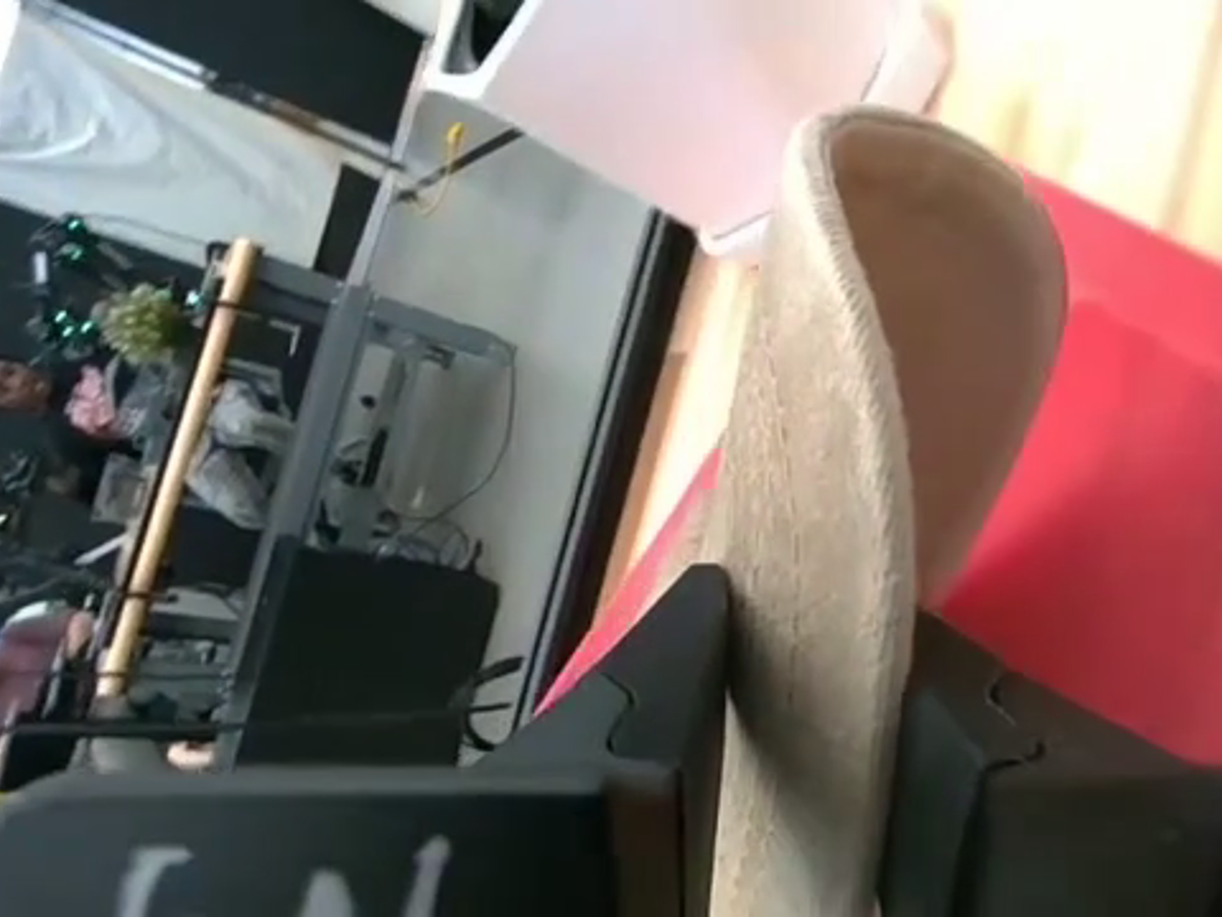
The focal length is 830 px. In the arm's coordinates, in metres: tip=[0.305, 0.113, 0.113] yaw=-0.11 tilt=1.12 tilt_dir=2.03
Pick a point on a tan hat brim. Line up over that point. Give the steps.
Tan hat brim: at (864, 406)
Spot straight below the gripper: (1183, 737)
Offset right in the picture ~ 0.034 m (measured in the arm's xy plane; from this camera angle, the point appears left of the landing spot)
Offset up in the picture ~ 0.006 m
Picture right, in the arm's axes = (cos(yaw), sin(yaw)) = (cos(-0.11), sin(-0.11)) = (0.994, -0.110)
Picture up, in the arm's axes = (-sin(yaw), cos(yaw)) = (0.110, 0.994)
Move = offset right * picture right + offset up * picture up = 0.034 * (0.994, -0.110) + 0.006 * (0.110, 0.994) = (0.034, 0.002) m
New position = tip + move = (0.305, 0.113) + (0.034, 0.002) = (0.339, 0.115) m
Length of the move = sqrt(0.034**2 + 0.002**2) = 0.034 m
Lined up before the move (within 0.02 m)? 0.034 >= 0.02, so no
